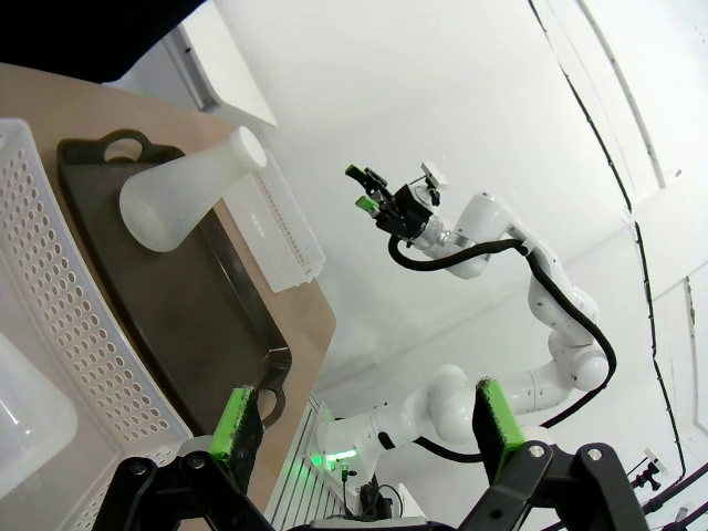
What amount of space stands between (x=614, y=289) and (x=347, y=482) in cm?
136.9

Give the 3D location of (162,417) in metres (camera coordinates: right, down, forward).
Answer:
(-0.146, 0.112, 0.268)

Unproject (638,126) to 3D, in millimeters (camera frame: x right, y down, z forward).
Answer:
(1223, -619, 1332)

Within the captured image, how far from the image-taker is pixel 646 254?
4.797 feet

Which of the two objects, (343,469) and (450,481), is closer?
(343,469)

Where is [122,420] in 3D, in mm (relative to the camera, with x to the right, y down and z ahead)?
(-188, 122, 273)

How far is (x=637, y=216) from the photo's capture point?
1.426 m

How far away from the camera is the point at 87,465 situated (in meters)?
0.236

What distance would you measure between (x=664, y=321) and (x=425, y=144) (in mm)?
1439

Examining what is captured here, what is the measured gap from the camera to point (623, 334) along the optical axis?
1.562m

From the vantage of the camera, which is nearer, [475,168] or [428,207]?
[428,207]

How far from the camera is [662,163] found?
1.356 m

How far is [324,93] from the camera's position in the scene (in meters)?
1.372

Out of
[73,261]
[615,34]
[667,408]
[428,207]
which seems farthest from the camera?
[667,408]

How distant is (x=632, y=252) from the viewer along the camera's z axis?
4.807ft

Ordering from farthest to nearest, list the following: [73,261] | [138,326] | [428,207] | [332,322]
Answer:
1. [332,322]
2. [428,207]
3. [138,326]
4. [73,261]

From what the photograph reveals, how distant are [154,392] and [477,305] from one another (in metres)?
1.459

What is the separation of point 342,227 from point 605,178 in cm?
110.7

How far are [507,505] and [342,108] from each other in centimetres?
146.4

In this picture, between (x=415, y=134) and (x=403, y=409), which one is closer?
(x=403, y=409)

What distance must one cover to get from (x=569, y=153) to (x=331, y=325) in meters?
1.168

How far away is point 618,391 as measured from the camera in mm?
1635

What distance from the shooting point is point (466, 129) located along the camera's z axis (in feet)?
4.556
